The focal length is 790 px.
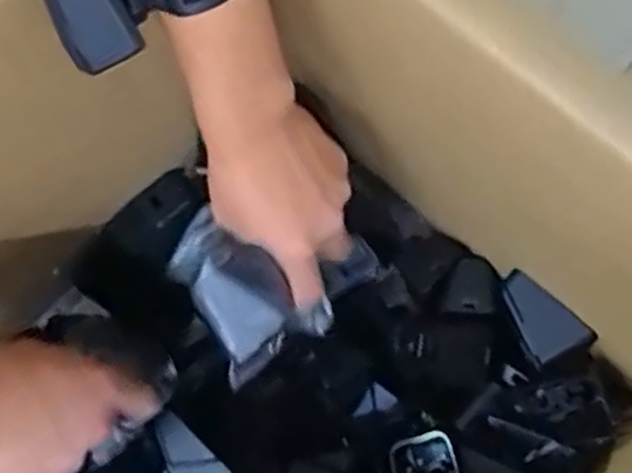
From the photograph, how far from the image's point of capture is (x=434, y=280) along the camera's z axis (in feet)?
1.771

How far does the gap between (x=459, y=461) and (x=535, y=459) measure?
48 mm

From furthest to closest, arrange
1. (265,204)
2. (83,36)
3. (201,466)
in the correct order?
(201,466) > (265,204) > (83,36)

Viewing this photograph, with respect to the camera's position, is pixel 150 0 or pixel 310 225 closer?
pixel 150 0

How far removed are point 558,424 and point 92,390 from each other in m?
0.287

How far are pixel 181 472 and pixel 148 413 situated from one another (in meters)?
0.045

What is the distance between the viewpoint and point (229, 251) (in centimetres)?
50.5

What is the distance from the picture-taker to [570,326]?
0.499 meters

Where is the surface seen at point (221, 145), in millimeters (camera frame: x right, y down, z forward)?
(-49, -47, 412)

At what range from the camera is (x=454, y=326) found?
52.6 cm

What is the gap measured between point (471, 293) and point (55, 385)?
271 mm

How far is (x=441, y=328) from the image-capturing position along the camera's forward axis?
529mm

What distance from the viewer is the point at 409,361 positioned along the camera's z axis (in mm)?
568

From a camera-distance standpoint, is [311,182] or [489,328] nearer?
[311,182]

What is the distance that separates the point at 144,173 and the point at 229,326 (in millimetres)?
137

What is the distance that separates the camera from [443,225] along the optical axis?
0.556m

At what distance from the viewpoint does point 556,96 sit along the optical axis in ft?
1.059

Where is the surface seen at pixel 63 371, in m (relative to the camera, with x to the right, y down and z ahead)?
(-0.135, 0.073, 0.431)

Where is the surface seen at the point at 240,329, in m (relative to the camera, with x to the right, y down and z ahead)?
(-0.047, 0.059, 0.502)

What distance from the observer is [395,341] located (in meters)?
0.573

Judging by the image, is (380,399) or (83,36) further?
(380,399)

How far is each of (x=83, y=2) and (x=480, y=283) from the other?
316mm

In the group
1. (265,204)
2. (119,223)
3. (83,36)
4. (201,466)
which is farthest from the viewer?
(119,223)
